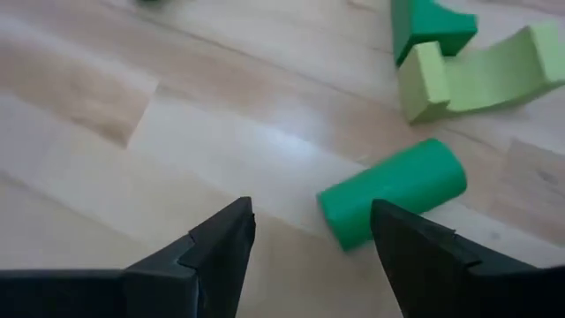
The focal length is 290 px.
is the pale green arch near (478, 79) closer than 70 mm to the camera
Yes or no? no
Check: the green cylinder near (394, 192) nearer than 300 mm to camera? Yes or no? yes
So which is further, the spot at pixel (351, 290) or the spot at pixel (111, 95)? Answer in a sentence. Of the spot at pixel (351, 290) and the spot at pixel (111, 95), the more distant from the viewpoint is the spot at pixel (111, 95).
How distant is the spot at pixel (111, 95) from the pale green arch near (478, 79)? Answer in a sentence. In the real scene, the pale green arch near (478, 79) and the spot at pixel (111, 95) are separated by 207 mm, point to point.
Tell me if the spot at pixel (434, 251) is beyond 200 mm from the camera. Yes or no? no
